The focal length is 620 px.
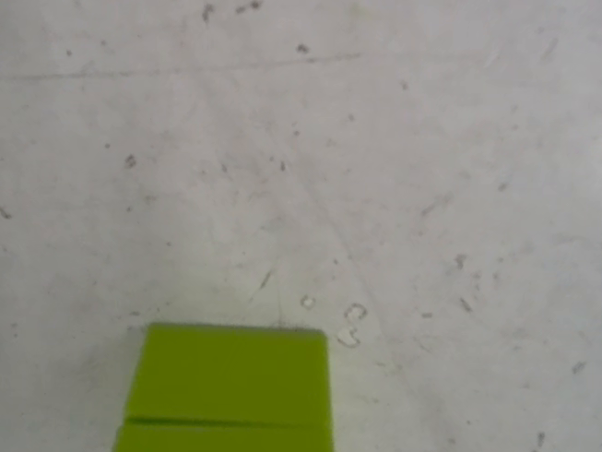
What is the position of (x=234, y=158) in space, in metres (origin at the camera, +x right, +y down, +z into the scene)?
(-0.009, -0.009, 0.083)

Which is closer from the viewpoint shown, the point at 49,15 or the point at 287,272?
the point at 49,15

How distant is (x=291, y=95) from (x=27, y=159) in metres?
0.04

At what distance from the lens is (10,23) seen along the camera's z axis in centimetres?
7.1

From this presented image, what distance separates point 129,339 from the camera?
0.10 meters

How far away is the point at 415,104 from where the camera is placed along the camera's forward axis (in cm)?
8.1

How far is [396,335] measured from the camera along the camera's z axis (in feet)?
0.33

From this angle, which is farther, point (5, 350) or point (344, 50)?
point (5, 350)

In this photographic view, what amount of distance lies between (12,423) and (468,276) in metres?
0.08

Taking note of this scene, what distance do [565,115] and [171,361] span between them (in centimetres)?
6.2

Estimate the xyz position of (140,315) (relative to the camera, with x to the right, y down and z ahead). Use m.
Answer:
(-0.025, 0.013, 0.095)

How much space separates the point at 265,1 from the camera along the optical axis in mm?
72

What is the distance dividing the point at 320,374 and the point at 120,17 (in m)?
0.06

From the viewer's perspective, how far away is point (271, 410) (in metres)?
0.09

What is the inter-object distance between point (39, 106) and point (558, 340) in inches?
3.23

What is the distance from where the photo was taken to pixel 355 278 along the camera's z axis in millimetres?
94

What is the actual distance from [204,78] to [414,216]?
34mm

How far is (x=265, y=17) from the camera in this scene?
0.07 metres

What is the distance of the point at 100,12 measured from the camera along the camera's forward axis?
71mm

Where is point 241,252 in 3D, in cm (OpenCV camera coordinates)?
(-0.9, 0.3, 9.0)
